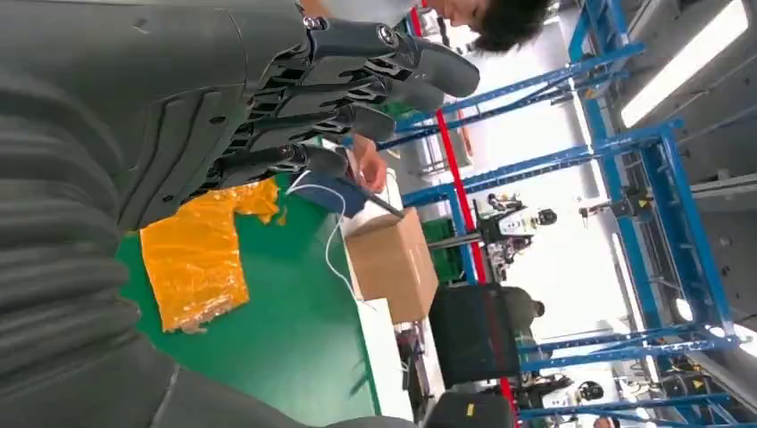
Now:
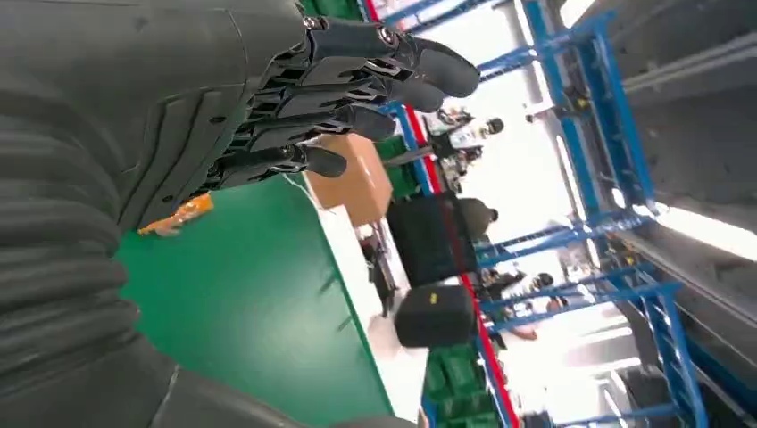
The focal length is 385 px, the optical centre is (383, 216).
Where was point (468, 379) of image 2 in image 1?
out of view
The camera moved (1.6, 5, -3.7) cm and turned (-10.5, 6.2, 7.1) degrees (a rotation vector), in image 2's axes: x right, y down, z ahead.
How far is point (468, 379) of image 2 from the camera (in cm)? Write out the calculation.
Same point in image 1: out of view, so can't triangulate
Depth ≈ 252.9 cm
